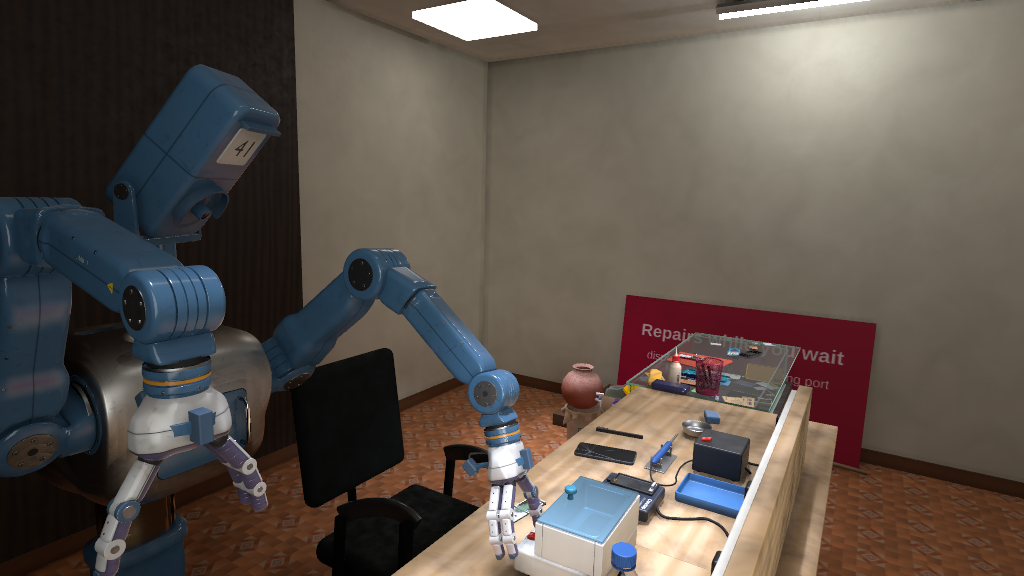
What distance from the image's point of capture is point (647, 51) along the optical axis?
400.0cm

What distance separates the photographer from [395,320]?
4084mm

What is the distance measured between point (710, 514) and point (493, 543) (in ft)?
1.775

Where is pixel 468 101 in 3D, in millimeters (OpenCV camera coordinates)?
(-348, -1493, 4538)

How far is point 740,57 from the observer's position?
145.23 inches

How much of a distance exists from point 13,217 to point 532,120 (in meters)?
4.156

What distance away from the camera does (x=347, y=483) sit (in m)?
1.970

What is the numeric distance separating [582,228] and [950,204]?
7.488 feet

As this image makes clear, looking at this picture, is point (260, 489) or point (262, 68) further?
point (262, 68)

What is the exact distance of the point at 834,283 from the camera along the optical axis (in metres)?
3.556

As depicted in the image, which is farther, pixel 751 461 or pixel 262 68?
pixel 262 68

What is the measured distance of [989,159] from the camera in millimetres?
3094

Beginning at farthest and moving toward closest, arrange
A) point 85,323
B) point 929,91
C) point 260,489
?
1. point 929,91
2. point 85,323
3. point 260,489

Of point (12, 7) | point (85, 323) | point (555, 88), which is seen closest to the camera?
point (12, 7)

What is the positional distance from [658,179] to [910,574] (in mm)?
2668

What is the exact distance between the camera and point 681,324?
13.340ft

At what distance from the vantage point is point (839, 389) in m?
3.548

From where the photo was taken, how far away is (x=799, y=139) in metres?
3.565

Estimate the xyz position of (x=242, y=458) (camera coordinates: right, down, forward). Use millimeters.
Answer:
(-290, 184, 610)

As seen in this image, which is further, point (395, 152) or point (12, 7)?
point (395, 152)

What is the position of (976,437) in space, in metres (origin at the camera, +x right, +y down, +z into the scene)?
(2.677, 0.862, 3.268)

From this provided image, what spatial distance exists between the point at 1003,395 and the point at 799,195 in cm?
156.9

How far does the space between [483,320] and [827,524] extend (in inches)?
117.80
